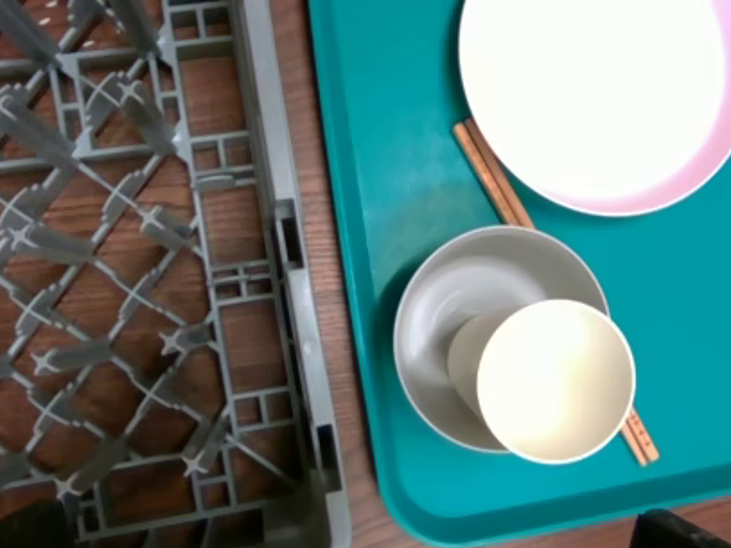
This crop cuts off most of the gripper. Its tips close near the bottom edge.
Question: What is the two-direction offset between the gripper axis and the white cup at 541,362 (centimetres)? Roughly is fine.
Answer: right by 9, then down by 6

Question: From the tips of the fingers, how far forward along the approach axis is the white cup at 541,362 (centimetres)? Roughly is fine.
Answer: 16

